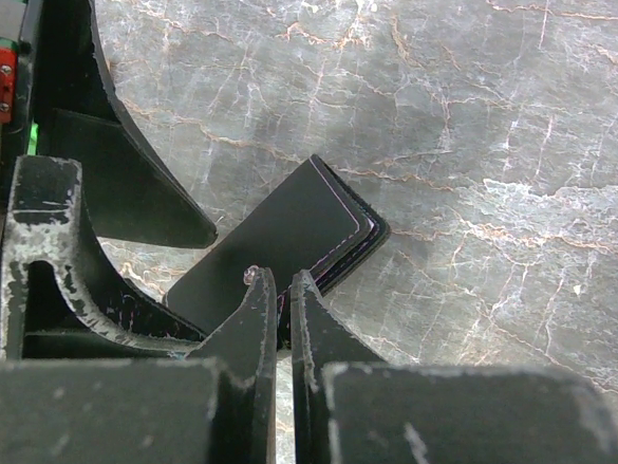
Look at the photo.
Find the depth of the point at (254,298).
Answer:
Estimated at 11.5 centimeters.
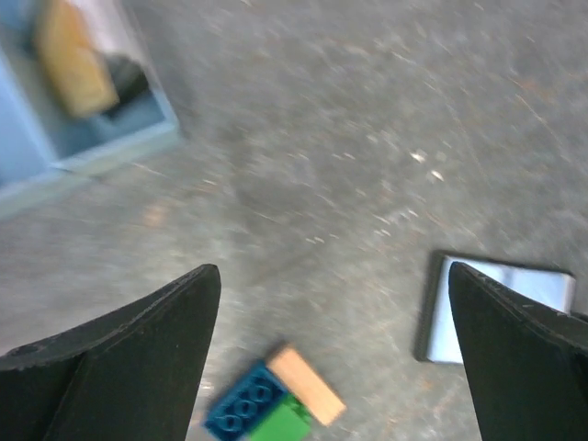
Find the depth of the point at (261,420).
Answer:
Estimated at 31.6 centimeters.
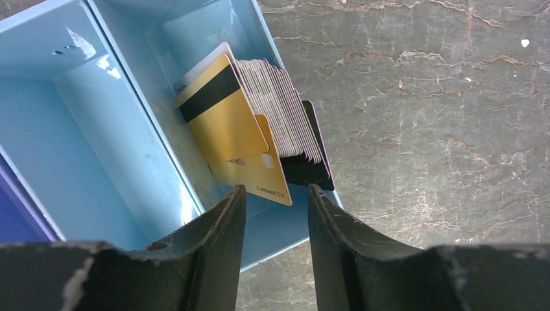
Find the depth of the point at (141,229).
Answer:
Estimated at 22.1 centimeters.
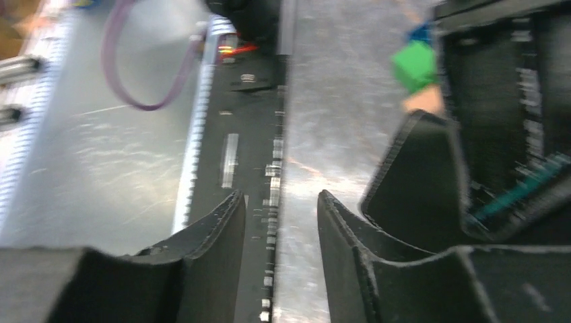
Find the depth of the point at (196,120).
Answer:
Estimated at 39.6 centimeters.
